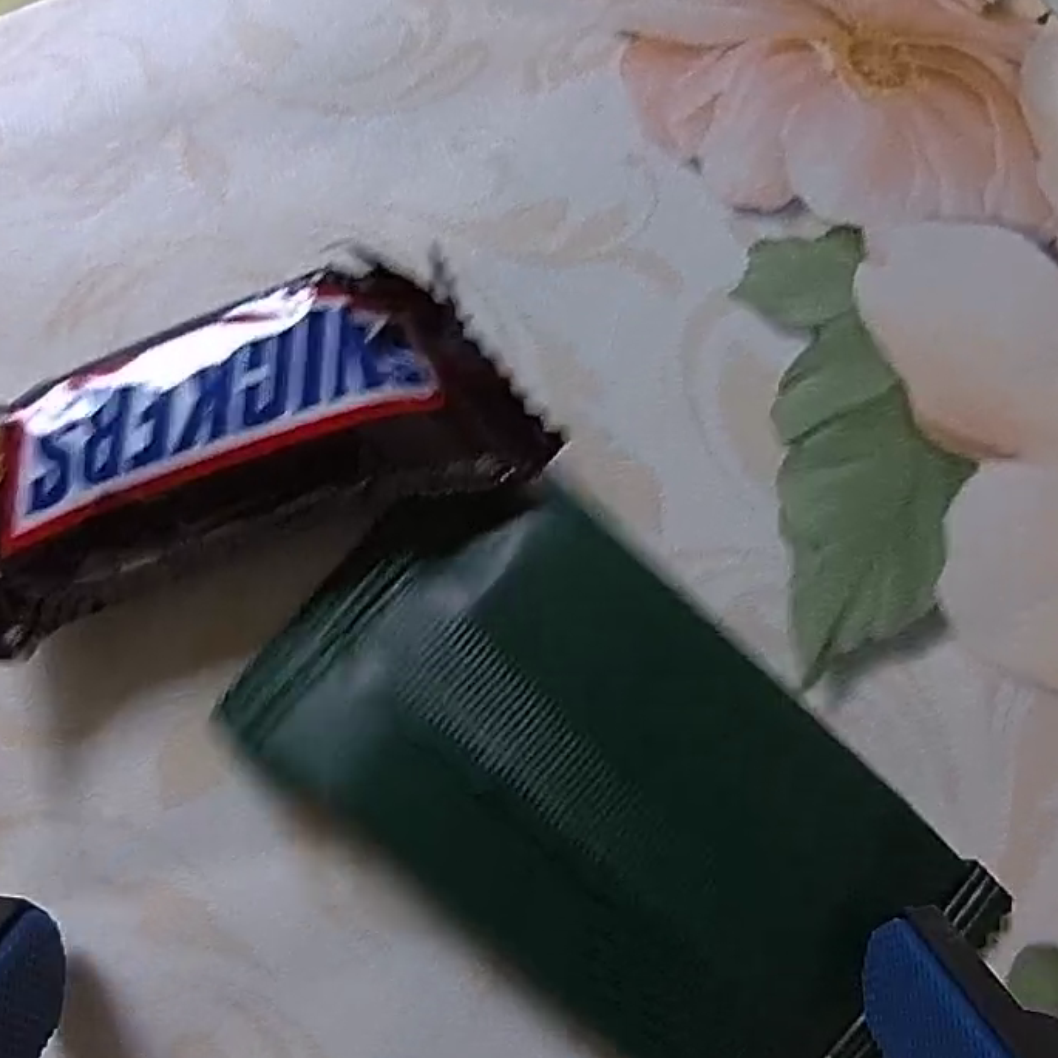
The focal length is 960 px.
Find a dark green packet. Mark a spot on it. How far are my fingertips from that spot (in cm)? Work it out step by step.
Where the fingertips would meet: at (466, 885), depth ≈ 13.1 cm
Dark green packet: at (498, 694), depth ≈ 11.1 cm
Ahead = object depth - fingertip depth = 11.1 - 13.1 = -2.0 cm
Right of the fingertips ≈ 0.4 cm
Down from the fingertips ≈ -2.8 cm
Distance = √(ahead² + right² + down²) = √((-2.0)² + 0.4² + (-2.8)²) = 3.5 cm
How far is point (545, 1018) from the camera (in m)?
0.112
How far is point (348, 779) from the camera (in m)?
0.111
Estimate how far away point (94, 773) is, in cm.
11.5
